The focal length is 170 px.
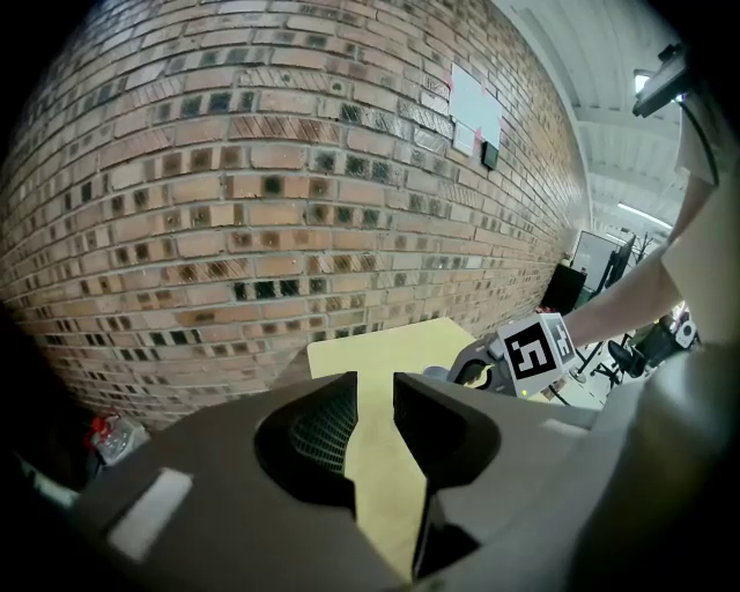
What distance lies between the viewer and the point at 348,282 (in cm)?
48.4

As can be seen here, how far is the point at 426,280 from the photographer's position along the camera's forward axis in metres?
0.615

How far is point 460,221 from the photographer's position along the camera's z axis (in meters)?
0.559

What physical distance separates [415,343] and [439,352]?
87 millimetres

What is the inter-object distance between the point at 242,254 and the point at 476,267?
862mm

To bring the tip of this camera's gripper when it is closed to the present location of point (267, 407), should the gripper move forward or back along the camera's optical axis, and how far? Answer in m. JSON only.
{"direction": "back", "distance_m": 0.055}

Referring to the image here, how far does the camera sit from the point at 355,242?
439 millimetres

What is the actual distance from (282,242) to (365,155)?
0.279m

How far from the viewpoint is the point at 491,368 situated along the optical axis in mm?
208

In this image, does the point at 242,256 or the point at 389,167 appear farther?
the point at 389,167

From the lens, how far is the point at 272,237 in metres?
0.348

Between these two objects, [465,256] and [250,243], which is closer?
[250,243]

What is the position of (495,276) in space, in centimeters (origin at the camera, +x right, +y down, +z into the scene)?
(68.1, -7.1, 85.0)

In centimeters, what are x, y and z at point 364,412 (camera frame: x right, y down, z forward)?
(-1.7, 27.4, 34.3)

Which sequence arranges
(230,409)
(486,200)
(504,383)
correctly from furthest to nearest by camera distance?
1. (486,200)
2. (504,383)
3. (230,409)

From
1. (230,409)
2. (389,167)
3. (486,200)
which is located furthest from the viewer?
(486,200)

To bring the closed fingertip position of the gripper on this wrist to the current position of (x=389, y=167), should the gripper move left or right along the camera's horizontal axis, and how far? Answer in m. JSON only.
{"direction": "right", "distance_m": 0.033}

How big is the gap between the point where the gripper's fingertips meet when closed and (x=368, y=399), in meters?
0.337

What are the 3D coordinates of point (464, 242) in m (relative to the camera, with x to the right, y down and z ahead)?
(0.353, -0.183, 0.615)

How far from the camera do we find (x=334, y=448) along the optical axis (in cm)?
7.2

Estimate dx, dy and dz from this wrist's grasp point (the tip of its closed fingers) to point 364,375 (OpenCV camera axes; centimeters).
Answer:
(-2.8, 17.6, 33.0)

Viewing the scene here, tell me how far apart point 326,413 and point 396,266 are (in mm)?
487

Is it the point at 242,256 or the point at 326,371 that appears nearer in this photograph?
the point at 242,256

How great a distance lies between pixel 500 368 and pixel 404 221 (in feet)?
1.366

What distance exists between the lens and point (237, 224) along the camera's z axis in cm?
30.3

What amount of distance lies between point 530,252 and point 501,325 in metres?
0.641

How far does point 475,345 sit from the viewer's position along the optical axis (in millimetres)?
238
